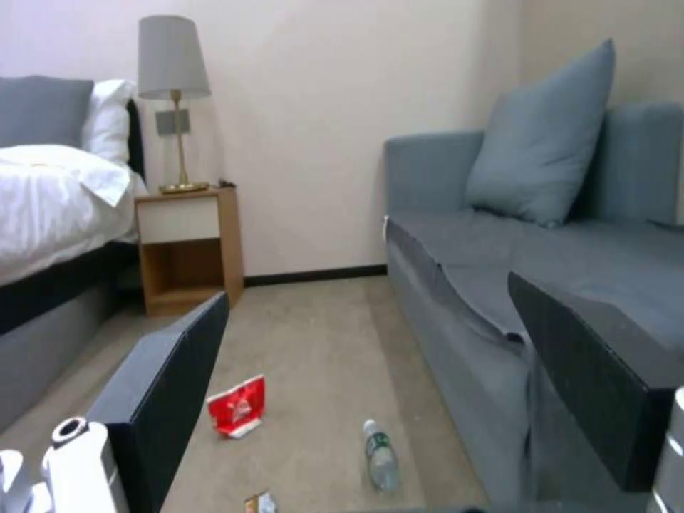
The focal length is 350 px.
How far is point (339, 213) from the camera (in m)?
1.963
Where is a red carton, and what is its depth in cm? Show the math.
Location: (237, 406)
Edges: (213, 423), (265, 398)
Apparent size = sqrt((265 - 213)^2 + (423 - 398)^2) = 58 px
Real size: about 14.0 cm
Distance = focal length * real size / apparent size = 350 * 14.0 / 58 = 84.5 cm
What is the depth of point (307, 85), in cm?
186.0
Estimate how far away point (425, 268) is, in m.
0.957
